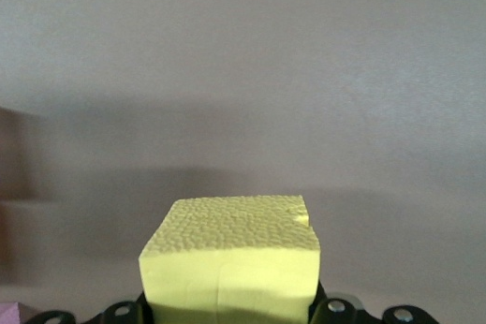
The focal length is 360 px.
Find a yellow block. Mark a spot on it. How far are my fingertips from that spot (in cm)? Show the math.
Where the fingertips would meet: at (238, 271), depth: about 16.4 cm
Yellow block: at (229, 263), depth: about 11.2 cm
Forward = object depth - fingertip depth = 11.2 - 16.4 = -5.2 cm
Right of the fingertips: about 0.1 cm
Down from the fingertips: about -2.1 cm
Straight-line distance = sqrt(forward^2 + right^2 + down^2) = sqrt((-5.2)^2 + 0.1^2 + (-2.1)^2) = 5.6 cm
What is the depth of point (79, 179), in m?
0.269
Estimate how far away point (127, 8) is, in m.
0.256
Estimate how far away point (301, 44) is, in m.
0.257
